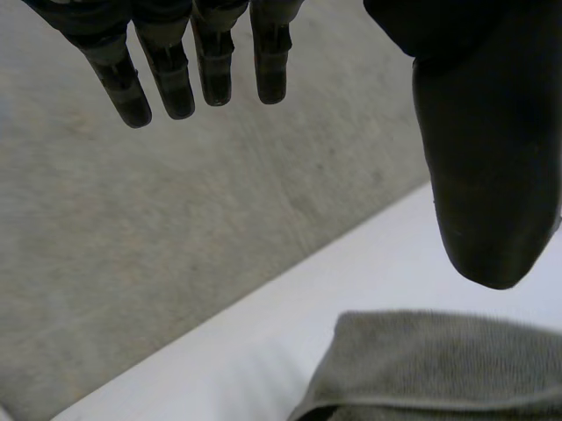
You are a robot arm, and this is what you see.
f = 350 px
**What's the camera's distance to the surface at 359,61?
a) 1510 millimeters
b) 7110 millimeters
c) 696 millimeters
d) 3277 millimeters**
c)

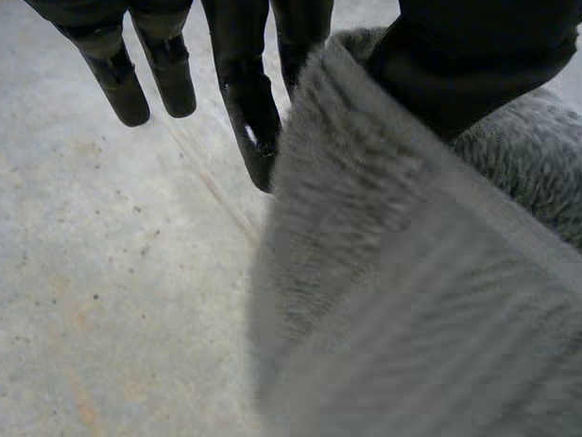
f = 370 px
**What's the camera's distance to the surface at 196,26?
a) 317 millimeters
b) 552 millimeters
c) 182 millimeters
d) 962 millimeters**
d)

